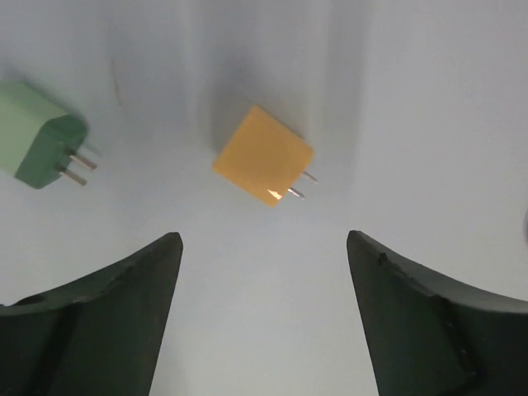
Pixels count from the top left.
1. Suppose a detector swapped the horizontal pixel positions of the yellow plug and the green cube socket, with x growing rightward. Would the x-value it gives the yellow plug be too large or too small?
too small
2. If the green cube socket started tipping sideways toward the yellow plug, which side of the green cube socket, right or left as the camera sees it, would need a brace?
right
